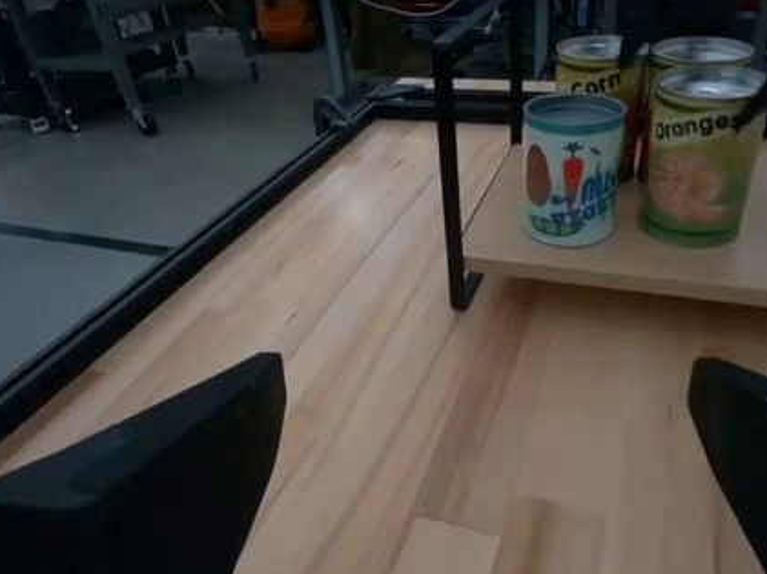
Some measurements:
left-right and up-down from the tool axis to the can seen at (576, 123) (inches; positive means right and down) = (2.7, -1.0)
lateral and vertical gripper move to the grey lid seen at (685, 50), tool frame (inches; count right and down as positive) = (5.7, -2.7)
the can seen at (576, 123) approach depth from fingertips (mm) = 285
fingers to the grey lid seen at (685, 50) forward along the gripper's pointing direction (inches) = 12.5
